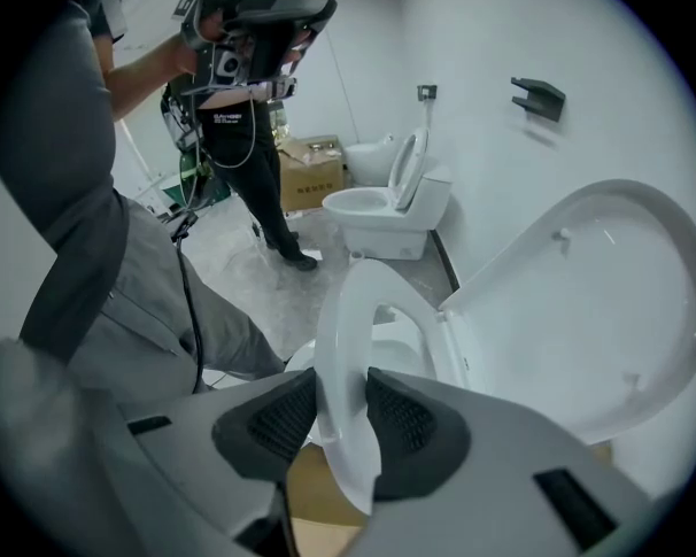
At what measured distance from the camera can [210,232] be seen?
165.5 centimetres

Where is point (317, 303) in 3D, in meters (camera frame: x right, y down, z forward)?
(-0.189, 0.157, 1.059)

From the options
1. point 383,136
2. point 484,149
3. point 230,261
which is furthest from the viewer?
point 383,136

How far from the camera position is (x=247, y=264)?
1296 mm

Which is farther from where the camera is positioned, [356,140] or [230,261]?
[356,140]

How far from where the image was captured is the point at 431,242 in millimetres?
1326

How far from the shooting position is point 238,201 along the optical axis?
6.645 feet

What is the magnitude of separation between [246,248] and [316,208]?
794 millimetres

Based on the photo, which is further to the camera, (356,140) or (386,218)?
(356,140)

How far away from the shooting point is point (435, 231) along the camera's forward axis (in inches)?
50.22

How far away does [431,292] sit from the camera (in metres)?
1.065

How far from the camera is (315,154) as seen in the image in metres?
1.546

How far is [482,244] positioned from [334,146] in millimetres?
1819

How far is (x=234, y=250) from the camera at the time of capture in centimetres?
141.4

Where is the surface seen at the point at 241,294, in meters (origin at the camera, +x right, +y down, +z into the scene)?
(-0.766, 0.113, 1.127)

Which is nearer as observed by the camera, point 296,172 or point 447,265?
point 447,265

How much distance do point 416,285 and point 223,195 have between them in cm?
282.4

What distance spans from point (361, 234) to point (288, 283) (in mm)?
594

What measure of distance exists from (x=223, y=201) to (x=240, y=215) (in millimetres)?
759

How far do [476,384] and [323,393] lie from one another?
440 millimetres

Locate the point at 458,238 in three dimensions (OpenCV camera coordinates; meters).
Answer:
(0.679, -0.249, 0.951)

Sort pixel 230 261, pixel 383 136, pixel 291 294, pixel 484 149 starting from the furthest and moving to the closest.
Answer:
pixel 383 136
pixel 230 261
pixel 291 294
pixel 484 149

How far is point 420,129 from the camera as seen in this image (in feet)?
2.155
